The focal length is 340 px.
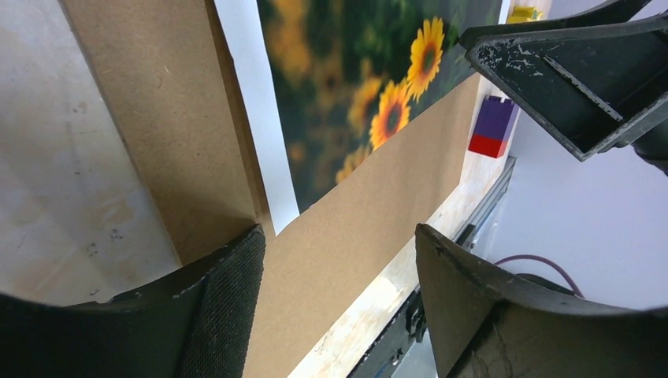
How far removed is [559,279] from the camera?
708 mm

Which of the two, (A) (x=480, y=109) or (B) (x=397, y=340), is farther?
(B) (x=397, y=340)

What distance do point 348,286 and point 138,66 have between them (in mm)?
200

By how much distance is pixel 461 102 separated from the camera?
0.305m

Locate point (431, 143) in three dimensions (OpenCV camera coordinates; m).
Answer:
(0.076, -0.037, 0.280)

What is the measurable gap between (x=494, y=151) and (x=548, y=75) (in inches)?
8.04

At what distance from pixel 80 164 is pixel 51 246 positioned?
0.079 feet

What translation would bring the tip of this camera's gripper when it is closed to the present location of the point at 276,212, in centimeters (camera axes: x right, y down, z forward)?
(-2.8, -0.9, 0.3)

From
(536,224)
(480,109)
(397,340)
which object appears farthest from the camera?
(536,224)

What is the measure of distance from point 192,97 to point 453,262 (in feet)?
0.310

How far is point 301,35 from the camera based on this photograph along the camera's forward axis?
5.15 inches

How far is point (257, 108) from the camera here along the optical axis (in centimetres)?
12.6

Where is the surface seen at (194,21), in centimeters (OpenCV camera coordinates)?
(-4.3, -4.9, 9.9)

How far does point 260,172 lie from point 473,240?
49.2 centimetres

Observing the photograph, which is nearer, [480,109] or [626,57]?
[626,57]

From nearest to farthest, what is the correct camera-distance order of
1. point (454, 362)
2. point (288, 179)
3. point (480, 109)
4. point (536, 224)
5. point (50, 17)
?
1. point (50, 17)
2. point (454, 362)
3. point (288, 179)
4. point (480, 109)
5. point (536, 224)

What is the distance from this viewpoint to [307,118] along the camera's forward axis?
149mm

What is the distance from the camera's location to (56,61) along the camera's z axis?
78 mm

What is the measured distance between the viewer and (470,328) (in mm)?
85

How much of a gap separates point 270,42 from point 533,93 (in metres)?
0.137

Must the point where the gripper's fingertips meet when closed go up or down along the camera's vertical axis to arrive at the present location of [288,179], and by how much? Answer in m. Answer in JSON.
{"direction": "up", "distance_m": 0.024}

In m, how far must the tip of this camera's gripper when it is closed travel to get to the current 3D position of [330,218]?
0.048

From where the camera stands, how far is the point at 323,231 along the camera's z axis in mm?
196

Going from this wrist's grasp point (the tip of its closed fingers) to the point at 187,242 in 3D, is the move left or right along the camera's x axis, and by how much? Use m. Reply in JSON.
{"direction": "left", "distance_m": 0.056}

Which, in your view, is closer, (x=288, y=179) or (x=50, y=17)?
(x=50, y=17)

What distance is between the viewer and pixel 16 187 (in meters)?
0.081

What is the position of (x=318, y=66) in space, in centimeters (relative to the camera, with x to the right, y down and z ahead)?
(-0.9, -5.2, 14.4)
